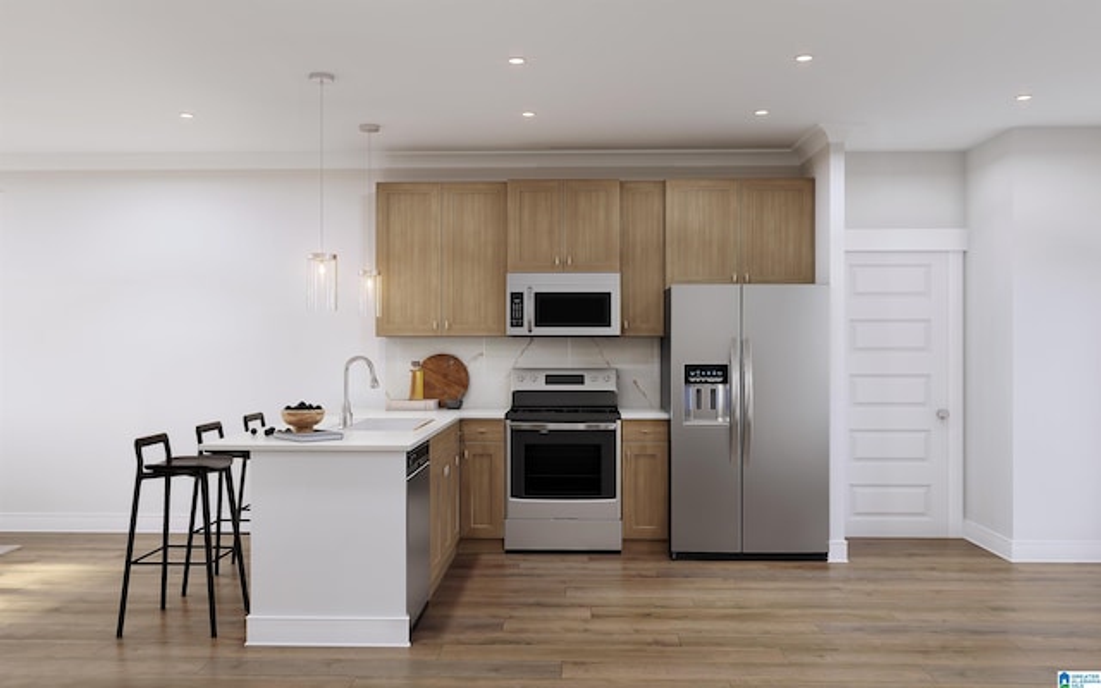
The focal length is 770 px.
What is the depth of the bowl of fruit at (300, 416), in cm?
369.9
